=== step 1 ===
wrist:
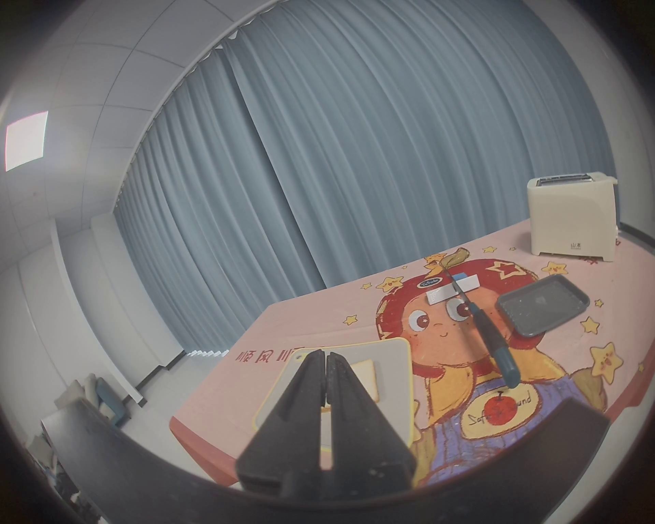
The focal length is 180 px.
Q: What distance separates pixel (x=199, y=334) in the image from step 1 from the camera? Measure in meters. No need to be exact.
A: about 2.0 meters
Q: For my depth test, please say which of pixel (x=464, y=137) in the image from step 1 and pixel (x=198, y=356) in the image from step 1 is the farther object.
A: pixel (x=198, y=356) in the image from step 1
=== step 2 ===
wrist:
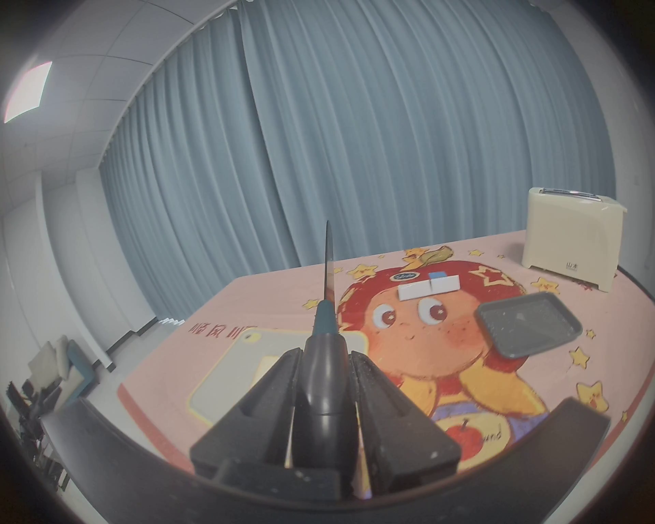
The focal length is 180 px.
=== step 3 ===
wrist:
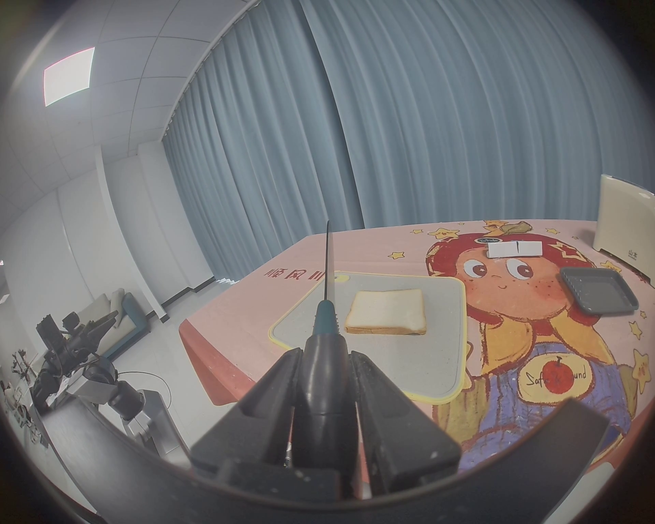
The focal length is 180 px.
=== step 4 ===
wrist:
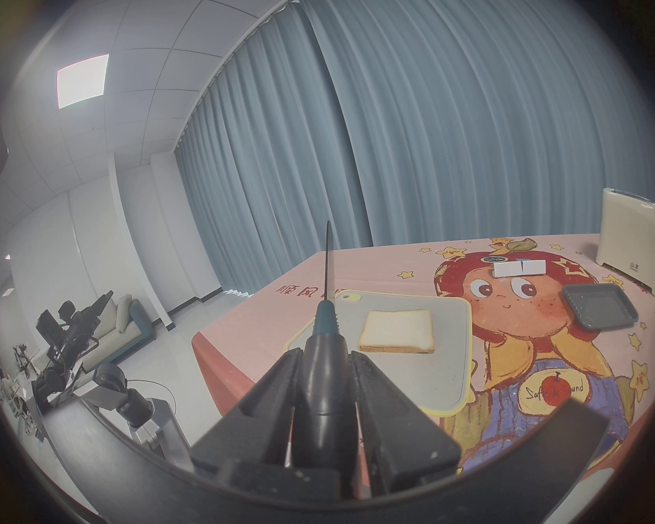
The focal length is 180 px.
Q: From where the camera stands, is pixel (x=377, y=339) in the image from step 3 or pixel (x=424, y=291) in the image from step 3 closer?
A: pixel (x=377, y=339) in the image from step 3
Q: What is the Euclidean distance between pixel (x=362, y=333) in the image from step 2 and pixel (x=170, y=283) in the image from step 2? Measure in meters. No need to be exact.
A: about 2.4 meters
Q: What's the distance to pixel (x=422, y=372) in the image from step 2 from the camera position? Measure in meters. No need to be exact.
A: about 0.2 meters
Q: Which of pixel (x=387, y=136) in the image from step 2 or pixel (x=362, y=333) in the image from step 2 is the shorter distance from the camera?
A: pixel (x=362, y=333) in the image from step 2
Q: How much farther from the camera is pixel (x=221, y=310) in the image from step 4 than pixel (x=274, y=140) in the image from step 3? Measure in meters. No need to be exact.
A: 1.2 meters
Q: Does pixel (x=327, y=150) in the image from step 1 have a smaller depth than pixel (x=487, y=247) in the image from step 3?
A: nope
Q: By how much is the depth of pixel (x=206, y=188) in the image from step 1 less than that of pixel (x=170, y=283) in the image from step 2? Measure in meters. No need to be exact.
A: 0.5 meters
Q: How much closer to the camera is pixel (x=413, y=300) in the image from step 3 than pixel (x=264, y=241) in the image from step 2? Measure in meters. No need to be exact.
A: 0.9 meters
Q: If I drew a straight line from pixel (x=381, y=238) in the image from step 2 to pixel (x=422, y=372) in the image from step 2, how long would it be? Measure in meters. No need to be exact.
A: about 0.9 meters
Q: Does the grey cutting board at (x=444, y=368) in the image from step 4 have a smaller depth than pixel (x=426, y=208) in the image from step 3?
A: yep
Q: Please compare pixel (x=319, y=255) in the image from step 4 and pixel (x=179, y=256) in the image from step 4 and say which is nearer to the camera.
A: pixel (x=319, y=255) in the image from step 4
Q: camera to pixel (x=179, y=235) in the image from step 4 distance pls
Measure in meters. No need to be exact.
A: about 2.5 meters
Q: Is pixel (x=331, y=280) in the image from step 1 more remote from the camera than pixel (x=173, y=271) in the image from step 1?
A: nope
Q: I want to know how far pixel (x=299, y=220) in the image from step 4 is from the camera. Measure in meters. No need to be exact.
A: about 1.5 meters
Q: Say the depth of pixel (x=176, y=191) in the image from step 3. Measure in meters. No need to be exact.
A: about 2.4 meters
